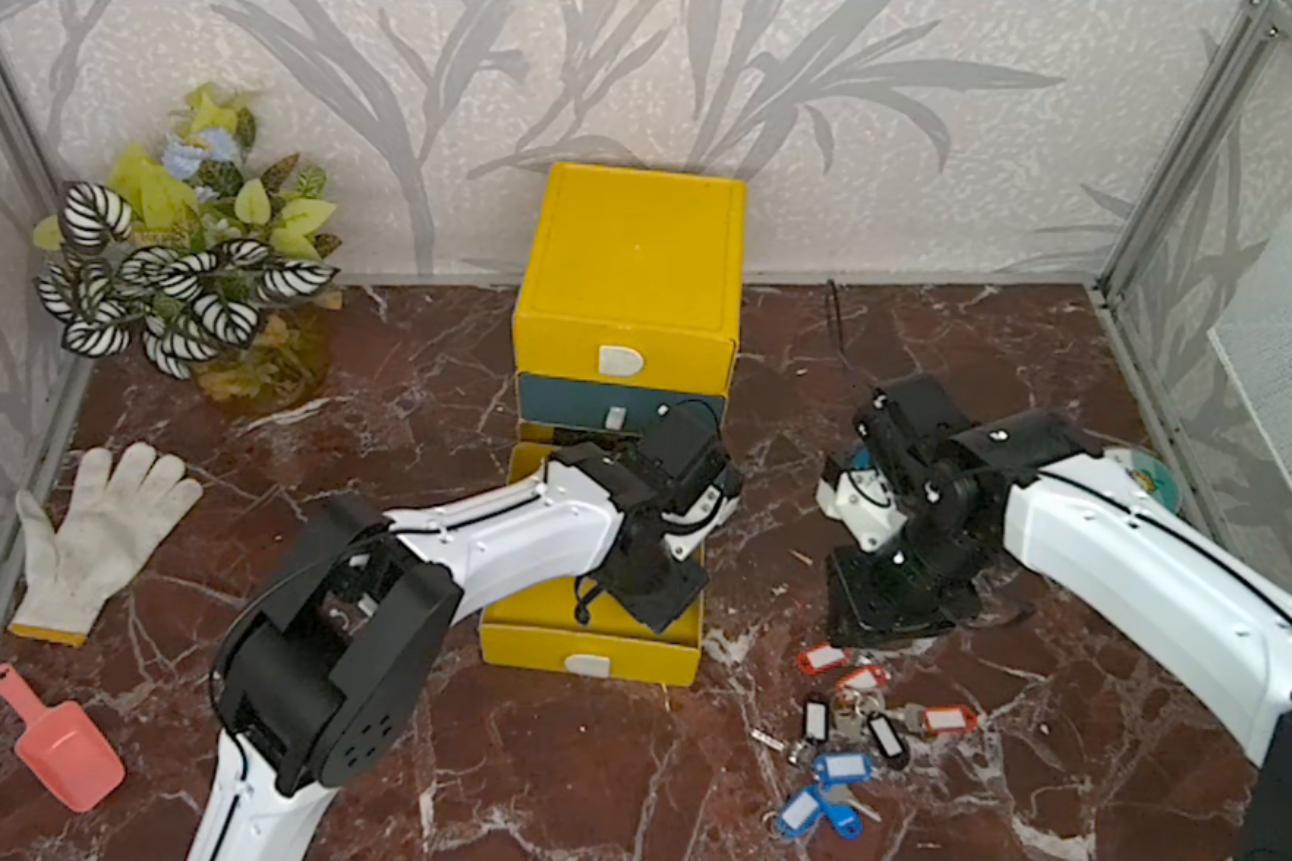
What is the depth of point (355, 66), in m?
1.062
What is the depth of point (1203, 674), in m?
0.504
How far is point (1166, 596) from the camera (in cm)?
51.6
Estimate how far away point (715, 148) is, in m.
1.145
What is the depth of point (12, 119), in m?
1.057
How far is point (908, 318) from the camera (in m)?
1.203
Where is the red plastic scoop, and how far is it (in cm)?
(60, 743), 88.9 cm
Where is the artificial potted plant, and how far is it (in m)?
(207, 256), 0.880 m
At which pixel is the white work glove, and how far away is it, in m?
(123, 505), 1.038 m
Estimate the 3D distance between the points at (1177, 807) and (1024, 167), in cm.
64.8
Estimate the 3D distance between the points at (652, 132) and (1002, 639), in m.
0.596
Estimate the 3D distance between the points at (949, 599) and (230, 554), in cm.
64.1
